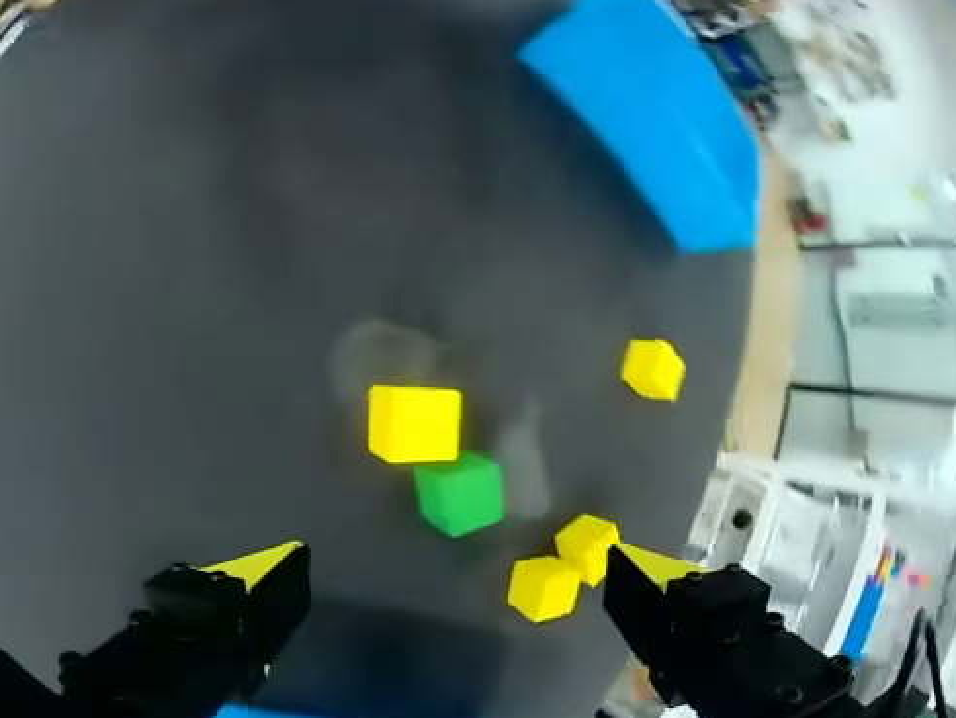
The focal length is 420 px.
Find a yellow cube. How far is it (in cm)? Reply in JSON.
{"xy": [415, 423], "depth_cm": 16.0}
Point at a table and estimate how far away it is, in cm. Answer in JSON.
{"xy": [167, 300], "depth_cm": 13.0}
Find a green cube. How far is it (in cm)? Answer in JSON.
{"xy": [458, 493], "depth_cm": 17.2}
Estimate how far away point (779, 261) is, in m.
1.963
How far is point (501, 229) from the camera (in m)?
0.204
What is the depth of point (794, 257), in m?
2.137
